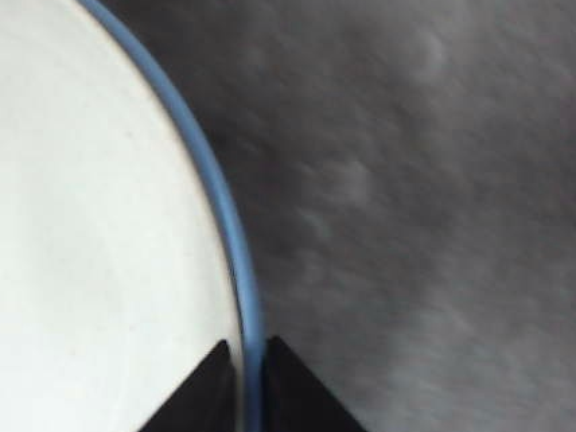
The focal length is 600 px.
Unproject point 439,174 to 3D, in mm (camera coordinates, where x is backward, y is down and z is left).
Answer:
(-187, -13, -46)

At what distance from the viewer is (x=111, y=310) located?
0.484 feet

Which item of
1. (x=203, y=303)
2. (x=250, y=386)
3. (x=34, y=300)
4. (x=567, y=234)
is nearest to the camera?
(x=250, y=386)

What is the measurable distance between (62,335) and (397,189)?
0.349 ft

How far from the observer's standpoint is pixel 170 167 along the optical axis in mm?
133

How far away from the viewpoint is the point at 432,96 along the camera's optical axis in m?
0.189

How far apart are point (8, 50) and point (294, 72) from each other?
91 millimetres

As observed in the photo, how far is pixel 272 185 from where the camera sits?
0.200m

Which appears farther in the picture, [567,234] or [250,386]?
[567,234]

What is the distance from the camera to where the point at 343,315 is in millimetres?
191

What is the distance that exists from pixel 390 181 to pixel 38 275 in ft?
0.349

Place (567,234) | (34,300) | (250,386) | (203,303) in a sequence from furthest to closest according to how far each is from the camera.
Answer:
(567,234), (34,300), (203,303), (250,386)

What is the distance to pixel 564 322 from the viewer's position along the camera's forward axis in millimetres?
175

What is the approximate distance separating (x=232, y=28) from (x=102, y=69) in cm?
8.4

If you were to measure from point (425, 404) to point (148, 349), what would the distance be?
0.087m

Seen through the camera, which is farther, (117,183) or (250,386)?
(117,183)

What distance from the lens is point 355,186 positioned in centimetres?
19.3

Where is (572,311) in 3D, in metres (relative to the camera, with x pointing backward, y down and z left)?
(-0.175, 0.027, -0.079)

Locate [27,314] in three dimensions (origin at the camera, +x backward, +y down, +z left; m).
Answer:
(-0.155, 0.026, 0.068)

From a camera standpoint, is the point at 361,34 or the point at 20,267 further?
the point at 361,34

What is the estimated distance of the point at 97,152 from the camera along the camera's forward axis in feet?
0.462

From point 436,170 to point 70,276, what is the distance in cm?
11.0

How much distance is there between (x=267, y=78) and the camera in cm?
20.4
